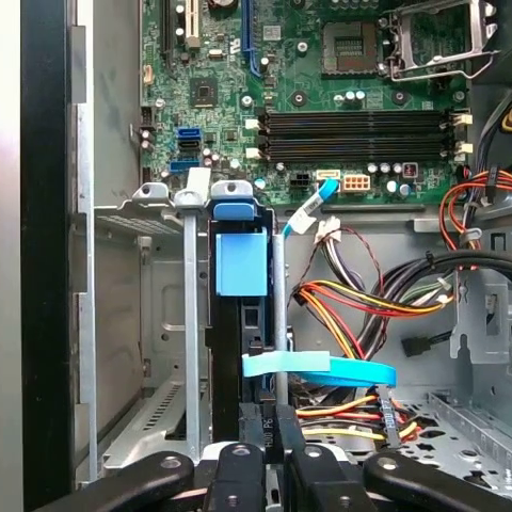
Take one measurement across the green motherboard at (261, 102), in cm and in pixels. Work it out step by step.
Actual span ≈ 24.1 cm
Opposite edges: (142, 102), (464, 102)
Span in the image = 464 - 142 = 322 px
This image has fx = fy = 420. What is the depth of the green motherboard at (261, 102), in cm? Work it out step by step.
Distance = focal length · actual span / span in the image = 420 · 24.1 / 322 = 31.4 cm
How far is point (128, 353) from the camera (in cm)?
28.9
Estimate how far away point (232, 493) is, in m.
0.09
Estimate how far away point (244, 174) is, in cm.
31.6
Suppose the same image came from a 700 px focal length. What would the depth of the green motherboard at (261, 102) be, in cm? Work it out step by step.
Distance = focal length · actual span / span in the image = 700 · 24.1 / 322 = 52.4 cm
